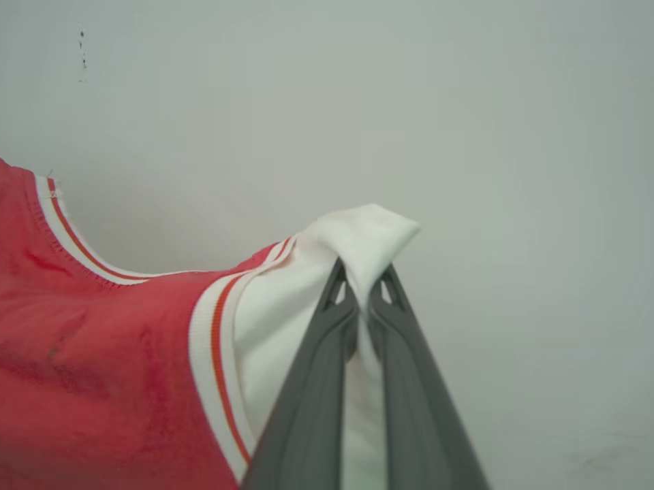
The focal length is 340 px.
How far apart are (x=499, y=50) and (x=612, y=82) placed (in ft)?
0.34

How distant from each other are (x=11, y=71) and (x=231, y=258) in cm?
31.2

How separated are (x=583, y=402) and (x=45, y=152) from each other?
71.0 centimetres

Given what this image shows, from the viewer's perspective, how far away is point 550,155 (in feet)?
1.00

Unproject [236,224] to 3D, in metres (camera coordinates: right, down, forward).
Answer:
(-0.100, -0.023, 0.384)

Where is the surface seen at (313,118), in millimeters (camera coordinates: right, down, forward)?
(-14, -127, 334)

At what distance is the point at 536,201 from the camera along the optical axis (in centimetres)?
32.5

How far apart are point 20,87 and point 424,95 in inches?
17.07

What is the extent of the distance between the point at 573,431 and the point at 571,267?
233 mm

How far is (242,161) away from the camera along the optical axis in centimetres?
36.0

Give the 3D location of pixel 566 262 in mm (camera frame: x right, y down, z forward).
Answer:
(263, 19, 339)

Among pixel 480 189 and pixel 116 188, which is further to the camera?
pixel 116 188

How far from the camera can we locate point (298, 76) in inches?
12.75

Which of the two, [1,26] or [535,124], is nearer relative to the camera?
[535,124]

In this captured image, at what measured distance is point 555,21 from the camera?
25.9 cm

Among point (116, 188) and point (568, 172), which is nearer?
point (568, 172)

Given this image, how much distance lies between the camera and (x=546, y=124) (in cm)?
29.0

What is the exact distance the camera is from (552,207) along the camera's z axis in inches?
12.81

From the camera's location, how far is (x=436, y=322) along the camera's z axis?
381mm

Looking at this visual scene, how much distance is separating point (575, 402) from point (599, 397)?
30 mm

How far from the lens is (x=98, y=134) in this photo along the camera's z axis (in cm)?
37.6
